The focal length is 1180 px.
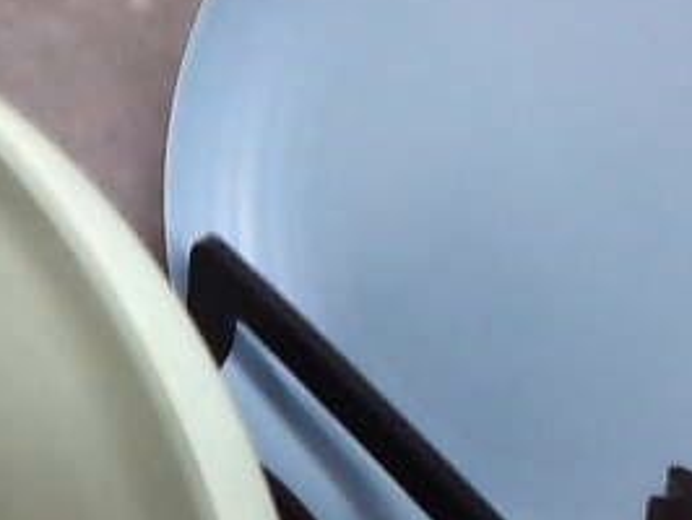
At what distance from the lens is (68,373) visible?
16.8 cm

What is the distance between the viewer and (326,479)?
30.2cm

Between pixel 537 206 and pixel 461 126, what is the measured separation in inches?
1.10

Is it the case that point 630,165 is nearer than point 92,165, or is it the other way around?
point 630,165

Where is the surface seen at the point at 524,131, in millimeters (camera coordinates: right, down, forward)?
(42, -31, 285)

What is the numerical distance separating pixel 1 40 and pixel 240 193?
0.599ft

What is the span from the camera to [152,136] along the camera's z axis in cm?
42.1

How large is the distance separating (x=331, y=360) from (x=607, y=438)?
6.5 centimetres

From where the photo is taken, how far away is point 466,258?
0.962 ft

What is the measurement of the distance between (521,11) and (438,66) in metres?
0.024

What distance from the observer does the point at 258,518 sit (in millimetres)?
144

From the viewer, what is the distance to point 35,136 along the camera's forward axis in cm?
15.4

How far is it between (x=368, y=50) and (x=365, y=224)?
0.044m

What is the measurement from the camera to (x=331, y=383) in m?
0.270

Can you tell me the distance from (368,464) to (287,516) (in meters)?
0.030

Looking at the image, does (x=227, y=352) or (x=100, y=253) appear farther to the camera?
(x=227, y=352)

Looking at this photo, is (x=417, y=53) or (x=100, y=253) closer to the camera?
(x=100, y=253)

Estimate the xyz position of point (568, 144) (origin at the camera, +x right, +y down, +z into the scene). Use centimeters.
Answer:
(5.1, -2.7, 27.9)

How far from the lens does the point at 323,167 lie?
1.018 feet

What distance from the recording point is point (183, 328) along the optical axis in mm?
150

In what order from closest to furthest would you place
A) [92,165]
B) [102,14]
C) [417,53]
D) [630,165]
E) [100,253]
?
[100,253] → [630,165] → [417,53] → [92,165] → [102,14]

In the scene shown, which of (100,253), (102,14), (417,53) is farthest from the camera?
(102,14)

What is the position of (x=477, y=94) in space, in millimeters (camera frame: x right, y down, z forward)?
(32, -40, 291)
